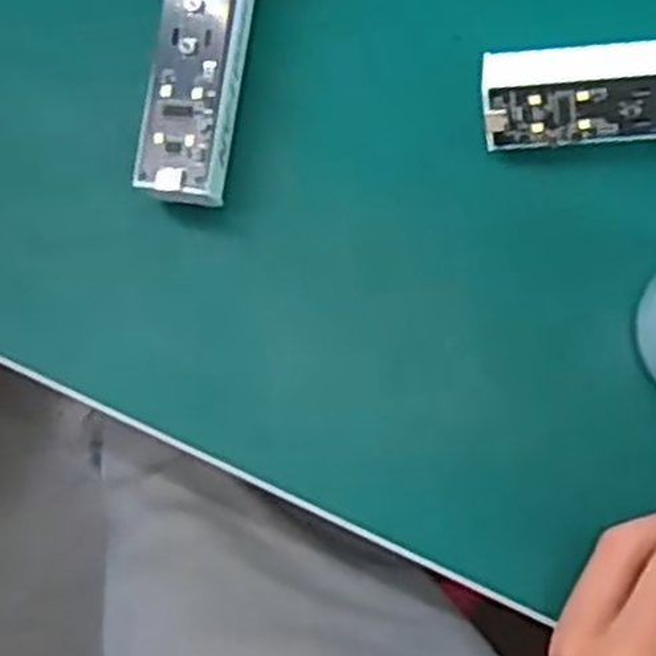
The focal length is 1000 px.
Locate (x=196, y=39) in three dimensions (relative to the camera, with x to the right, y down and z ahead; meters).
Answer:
(-0.045, -0.098, 0.332)

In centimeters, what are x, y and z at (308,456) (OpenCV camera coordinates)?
(-0.6, 4.2, 34.7)

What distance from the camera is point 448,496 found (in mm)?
344

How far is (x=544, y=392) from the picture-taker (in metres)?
0.35

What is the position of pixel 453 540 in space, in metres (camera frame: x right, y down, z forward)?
(0.042, 0.068, 0.342)

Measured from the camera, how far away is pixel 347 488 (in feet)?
1.13

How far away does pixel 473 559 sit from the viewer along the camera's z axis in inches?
13.41

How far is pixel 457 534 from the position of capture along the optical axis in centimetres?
34.2

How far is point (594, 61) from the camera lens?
0.32 m

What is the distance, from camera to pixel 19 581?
1.19 metres

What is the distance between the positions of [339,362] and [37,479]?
3.104 feet

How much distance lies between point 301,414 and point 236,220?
73 millimetres

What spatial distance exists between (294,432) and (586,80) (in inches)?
6.08

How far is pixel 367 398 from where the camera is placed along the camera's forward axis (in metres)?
0.35

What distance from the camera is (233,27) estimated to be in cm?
34.0
